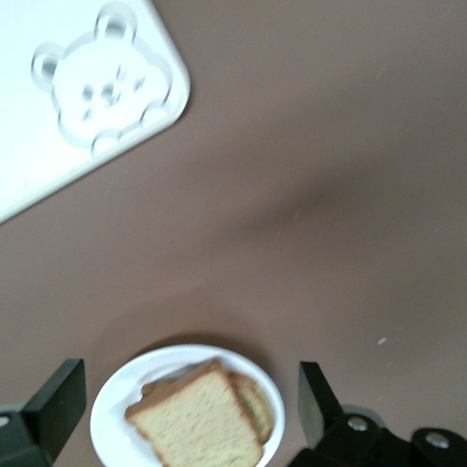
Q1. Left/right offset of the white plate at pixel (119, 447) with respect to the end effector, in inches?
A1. 4.3 inches to the left

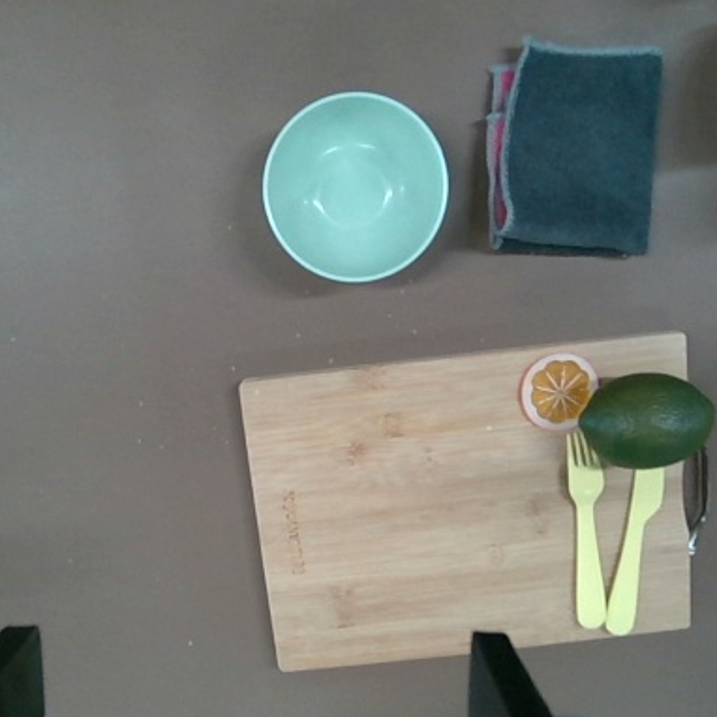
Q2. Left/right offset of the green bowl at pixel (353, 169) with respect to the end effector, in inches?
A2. 1.8 inches to the right

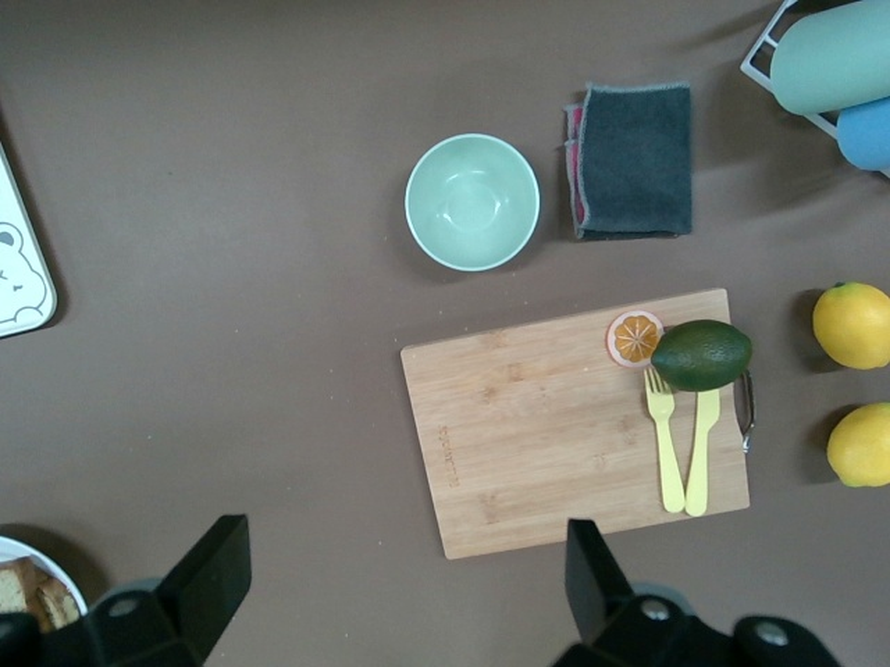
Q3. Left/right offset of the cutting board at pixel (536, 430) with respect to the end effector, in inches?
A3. 4.1 inches to the right

